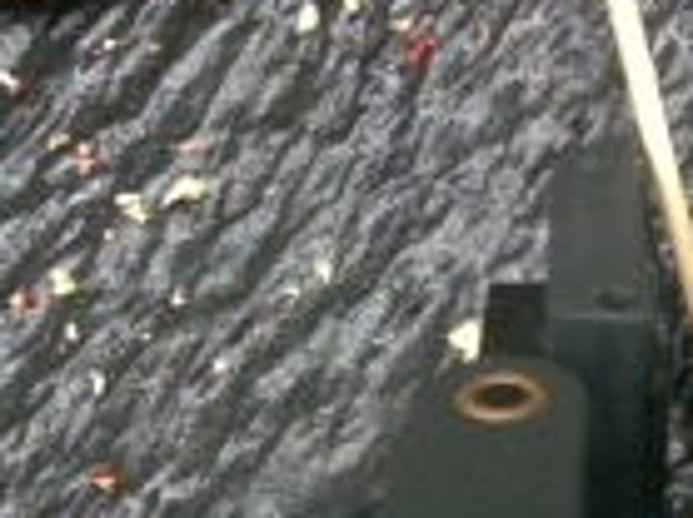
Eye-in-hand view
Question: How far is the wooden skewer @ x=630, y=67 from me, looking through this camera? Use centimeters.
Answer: about 11.5 cm

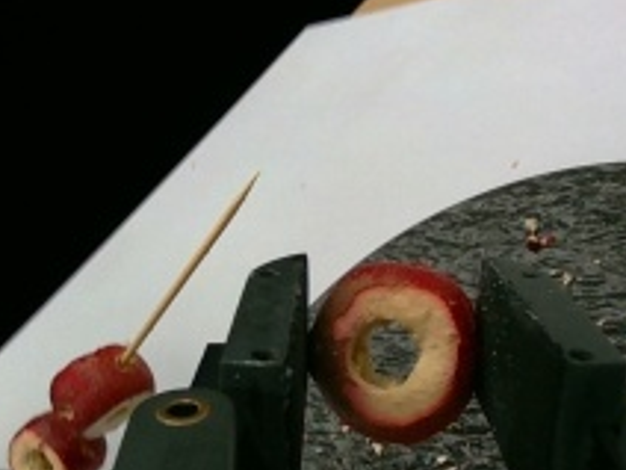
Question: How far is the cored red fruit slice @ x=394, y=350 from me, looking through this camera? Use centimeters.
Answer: about 22.2 cm

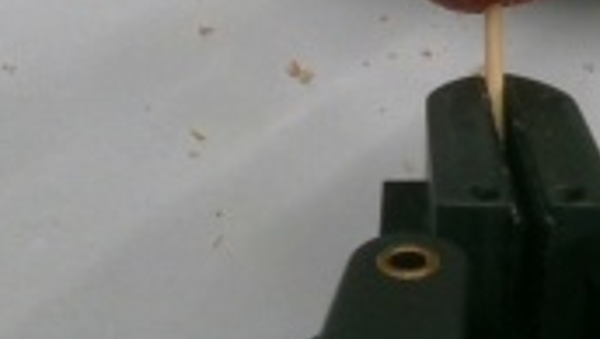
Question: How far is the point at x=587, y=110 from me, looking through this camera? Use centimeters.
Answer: about 15.5 cm

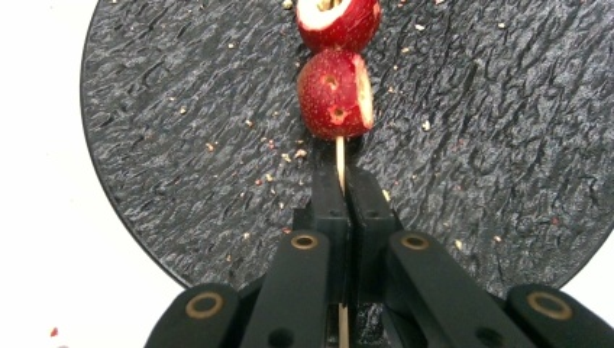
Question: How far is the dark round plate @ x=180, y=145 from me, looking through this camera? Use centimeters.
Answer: about 11.5 cm

